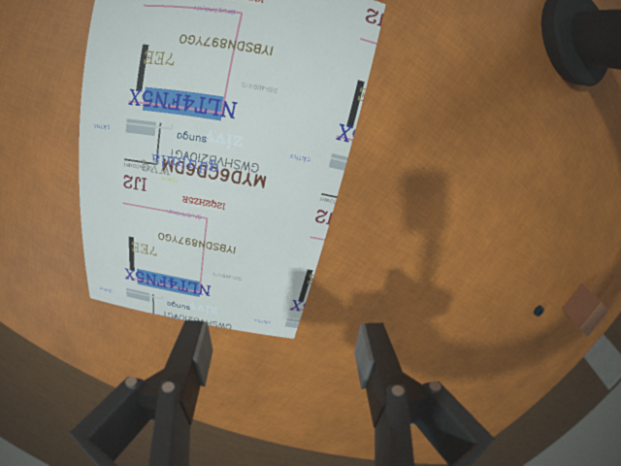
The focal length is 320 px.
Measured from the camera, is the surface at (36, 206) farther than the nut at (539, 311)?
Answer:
Nope.
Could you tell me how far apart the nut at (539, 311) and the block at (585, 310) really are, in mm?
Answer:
Approx. 75 millimetres.
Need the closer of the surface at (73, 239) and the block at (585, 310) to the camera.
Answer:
The surface at (73, 239).
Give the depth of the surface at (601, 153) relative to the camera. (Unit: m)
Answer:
Approx. 0.247 metres.
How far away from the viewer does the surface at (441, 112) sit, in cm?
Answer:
Approx. 22.2 centimetres.
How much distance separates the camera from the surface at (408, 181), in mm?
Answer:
Approx. 244 millimetres.
